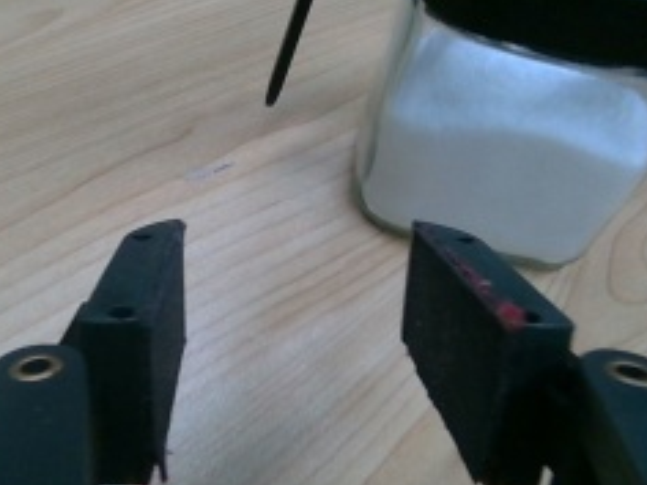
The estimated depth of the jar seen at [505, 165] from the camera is 159 mm.
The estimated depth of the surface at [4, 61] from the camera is 204 mm.
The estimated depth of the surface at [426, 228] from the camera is 101 mm.
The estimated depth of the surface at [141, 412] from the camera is 72 mm.
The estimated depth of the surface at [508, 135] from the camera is 153 mm.
